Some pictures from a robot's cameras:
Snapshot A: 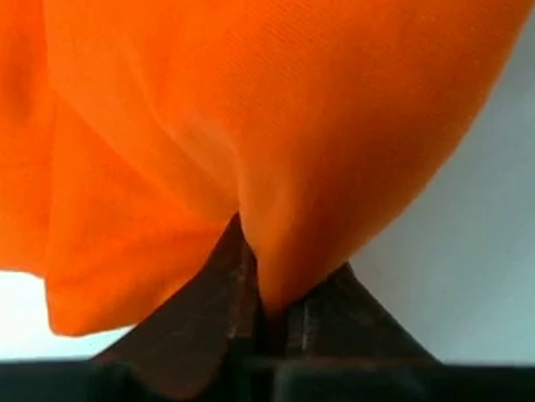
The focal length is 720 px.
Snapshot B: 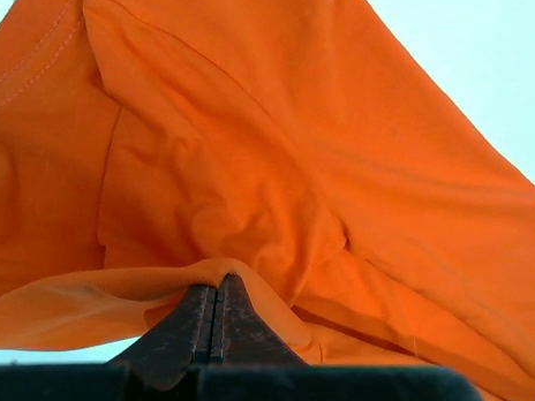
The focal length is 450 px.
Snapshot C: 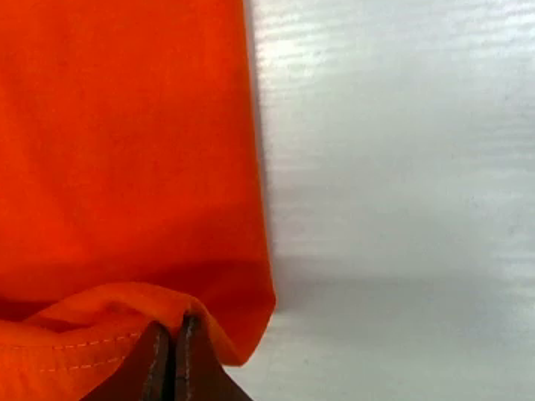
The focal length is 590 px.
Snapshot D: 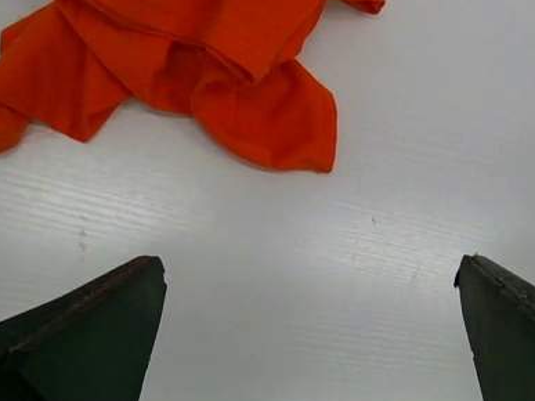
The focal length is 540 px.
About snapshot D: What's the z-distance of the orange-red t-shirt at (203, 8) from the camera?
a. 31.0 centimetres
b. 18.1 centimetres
a. 31.0 centimetres
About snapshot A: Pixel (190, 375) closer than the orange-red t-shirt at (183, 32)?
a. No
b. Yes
b. Yes
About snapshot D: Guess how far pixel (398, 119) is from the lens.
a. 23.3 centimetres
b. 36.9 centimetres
b. 36.9 centimetres
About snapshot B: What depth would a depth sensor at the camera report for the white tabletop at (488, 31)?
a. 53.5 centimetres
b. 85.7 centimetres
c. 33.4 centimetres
c. 33.4 centimetres
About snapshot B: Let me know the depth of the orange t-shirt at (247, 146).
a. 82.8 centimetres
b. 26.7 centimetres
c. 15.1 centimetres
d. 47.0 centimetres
b. 26.7 centimetres
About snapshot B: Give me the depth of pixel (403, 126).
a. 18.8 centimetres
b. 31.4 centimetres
b. 31.4 centimetres
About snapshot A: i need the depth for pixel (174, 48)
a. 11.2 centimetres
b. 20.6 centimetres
a. 11.2 centimetres
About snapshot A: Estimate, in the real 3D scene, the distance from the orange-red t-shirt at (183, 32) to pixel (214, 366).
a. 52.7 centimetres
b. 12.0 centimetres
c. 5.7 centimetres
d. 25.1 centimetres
c. 5.7 centimetres
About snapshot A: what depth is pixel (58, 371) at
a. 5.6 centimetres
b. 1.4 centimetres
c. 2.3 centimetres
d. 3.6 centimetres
d. 3.6 centimetres
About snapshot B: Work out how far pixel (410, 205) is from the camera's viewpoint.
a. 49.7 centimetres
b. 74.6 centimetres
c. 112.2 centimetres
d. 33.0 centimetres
d. 33.0 centimetres
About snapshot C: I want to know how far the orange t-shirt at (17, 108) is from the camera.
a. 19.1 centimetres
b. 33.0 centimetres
a. 19.1 centimetres
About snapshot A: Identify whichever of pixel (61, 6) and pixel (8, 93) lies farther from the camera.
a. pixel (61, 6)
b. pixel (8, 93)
b. pixel (8, 93)
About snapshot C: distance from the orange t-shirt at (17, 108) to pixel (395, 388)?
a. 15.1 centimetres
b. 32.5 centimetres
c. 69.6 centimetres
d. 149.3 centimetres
a. 15.1 centimetres
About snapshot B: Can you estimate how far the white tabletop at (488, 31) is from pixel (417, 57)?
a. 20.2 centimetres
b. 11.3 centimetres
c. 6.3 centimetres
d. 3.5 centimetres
c. 6.3 centimetres
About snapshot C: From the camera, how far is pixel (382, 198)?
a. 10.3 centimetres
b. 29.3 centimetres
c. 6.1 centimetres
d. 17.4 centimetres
d. 17.4 centimetres
